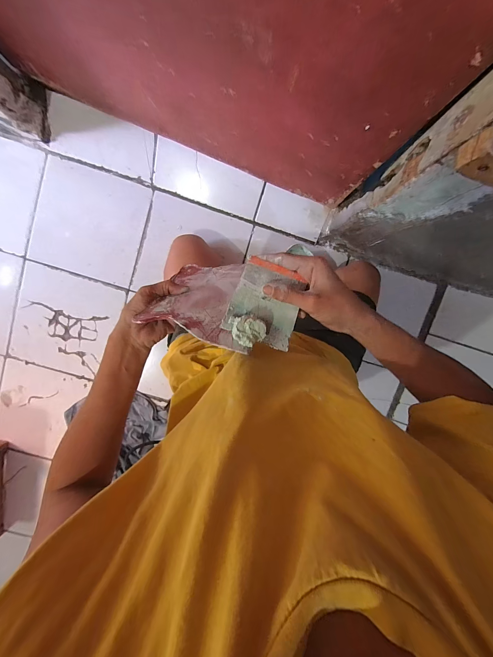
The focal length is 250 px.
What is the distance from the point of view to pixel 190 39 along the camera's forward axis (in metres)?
0.349

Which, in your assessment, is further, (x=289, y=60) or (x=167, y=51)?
(x=167, y=51)

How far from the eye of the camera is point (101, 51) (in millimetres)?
439

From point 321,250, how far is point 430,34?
20.66 inches

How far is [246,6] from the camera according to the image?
0.285 meters

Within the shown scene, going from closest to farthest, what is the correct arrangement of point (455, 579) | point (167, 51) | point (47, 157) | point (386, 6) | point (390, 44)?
point (455, 579) → point (386, 6) → point (390, 44) → point (167, 51) → point (47, 157)

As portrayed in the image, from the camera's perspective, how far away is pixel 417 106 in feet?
1.043

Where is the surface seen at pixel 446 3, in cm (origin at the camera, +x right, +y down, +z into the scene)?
(17.3, -28.1, 21.8)

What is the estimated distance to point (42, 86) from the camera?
61.3cm

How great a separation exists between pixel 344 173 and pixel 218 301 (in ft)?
1.328

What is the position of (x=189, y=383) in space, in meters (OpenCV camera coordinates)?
(-0.090, 0.088, 0.404)

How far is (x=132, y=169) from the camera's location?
692 mm

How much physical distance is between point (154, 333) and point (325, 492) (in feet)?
0.862

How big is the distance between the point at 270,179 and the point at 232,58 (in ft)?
0.939

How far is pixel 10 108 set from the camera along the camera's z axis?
0.574m

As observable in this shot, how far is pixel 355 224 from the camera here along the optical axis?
56.2 centimetres

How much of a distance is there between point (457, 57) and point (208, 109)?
380 mm

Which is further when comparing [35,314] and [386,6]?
[35,314]

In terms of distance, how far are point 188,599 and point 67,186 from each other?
917 mm

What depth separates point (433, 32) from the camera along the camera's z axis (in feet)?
0.792

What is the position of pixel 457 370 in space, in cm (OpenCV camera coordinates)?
(26.1, 5.3, 31.3)

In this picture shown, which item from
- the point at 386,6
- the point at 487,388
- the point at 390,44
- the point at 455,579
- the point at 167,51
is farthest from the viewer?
the point at 167,51

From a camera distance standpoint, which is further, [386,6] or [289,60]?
[289,60]
